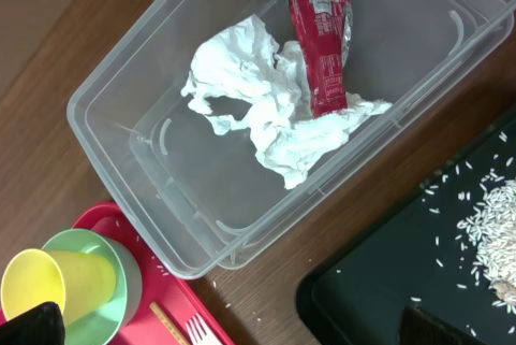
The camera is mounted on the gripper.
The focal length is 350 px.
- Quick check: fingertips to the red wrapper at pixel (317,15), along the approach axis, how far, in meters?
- Depth-wise, along the approach, the red wrapper at pixel (317,15) lies in front of the fingers by 0.263m.
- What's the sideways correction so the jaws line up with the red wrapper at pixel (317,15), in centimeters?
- Centering the tool tip on the red wrapper at pixel (317,15) calls for a sideways translation of 7.3cm right.
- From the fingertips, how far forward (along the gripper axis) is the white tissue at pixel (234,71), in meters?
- The axial distance from the jaws to the white tissue at pixel (234,71) is 0.230m.
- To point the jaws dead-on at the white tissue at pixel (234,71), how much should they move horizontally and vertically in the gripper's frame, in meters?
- The sideways and vertical offset from the gripper's axis to the white tissue at pixel (234,71) is 0.002m right and 0.043m up.
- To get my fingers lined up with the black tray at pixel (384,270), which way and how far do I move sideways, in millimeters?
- Relative to the jaws, the side-to-side position of the black tray at pixel (384,270) is 128mm right.
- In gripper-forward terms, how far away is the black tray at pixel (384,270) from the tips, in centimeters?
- Depth-wise, along the approach, the black tray at pixel (384,270) lies in front of the fingers by 16.6cm.
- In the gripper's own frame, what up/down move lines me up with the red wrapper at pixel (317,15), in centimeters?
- The up/down offset of the red wrapper at pixel (317,15) from the tool axis, in the end effector's frame, is 8.6cm up.
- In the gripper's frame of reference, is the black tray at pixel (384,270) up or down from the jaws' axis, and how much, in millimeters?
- The TCP, moving up or down in the gripper's frame to center on the black tray at pixel (384,270), needs to go 108mm down.
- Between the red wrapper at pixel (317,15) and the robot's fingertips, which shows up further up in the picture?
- In the picture, the red wrapper at pixel (317,15) appears further up.
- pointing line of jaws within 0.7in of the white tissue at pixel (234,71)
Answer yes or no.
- no
